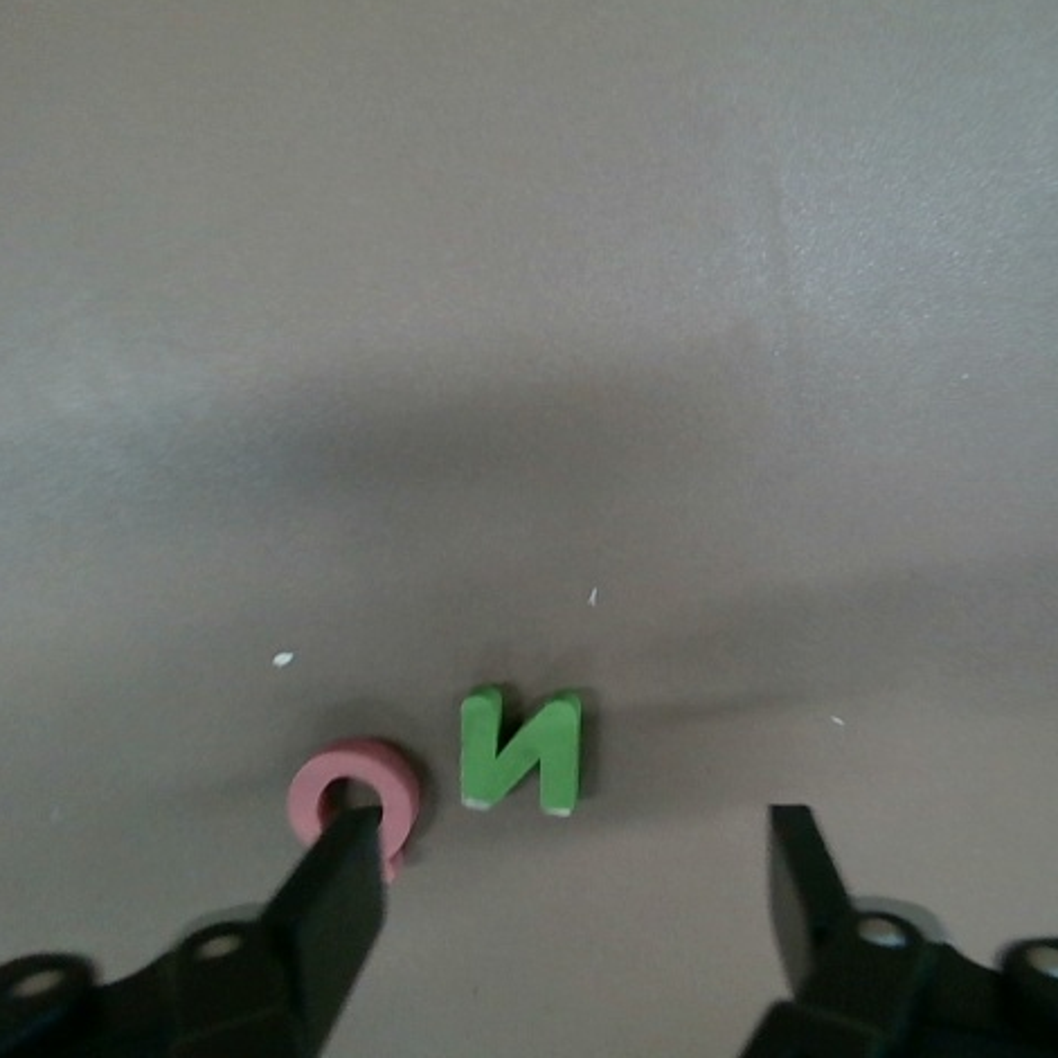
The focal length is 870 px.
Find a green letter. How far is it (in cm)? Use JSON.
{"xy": [548, 741], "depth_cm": 21.8}
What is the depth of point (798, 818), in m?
0.14
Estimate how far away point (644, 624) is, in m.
0.22
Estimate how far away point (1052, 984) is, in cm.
9.7
